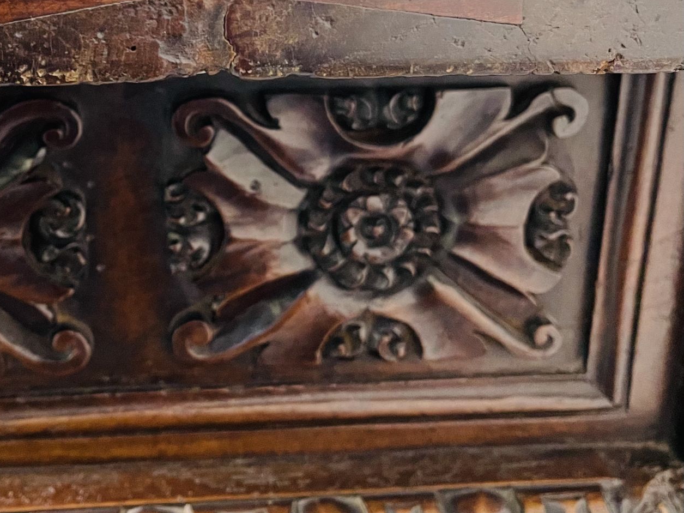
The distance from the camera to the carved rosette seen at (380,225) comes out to 35.1 cm.
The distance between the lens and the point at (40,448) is 36.5 cm.
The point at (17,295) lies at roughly 35.7 cm from the camera.
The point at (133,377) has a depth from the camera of 36.8 cm.
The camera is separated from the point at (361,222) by 35.0 cm.
